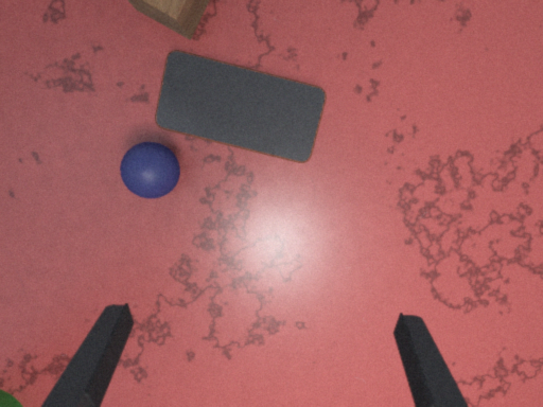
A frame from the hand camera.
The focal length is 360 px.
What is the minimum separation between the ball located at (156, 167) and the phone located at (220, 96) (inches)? Approximately 0.7 inches.
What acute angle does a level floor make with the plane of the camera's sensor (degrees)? Approximately 8°.
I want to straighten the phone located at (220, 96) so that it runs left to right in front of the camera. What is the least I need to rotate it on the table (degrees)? Approximately 14°.
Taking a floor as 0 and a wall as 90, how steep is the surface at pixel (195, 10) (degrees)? Approximately 90°.
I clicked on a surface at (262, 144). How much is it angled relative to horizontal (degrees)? Approximately 0°.
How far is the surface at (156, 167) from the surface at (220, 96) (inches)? Approximately 3.6 inches.
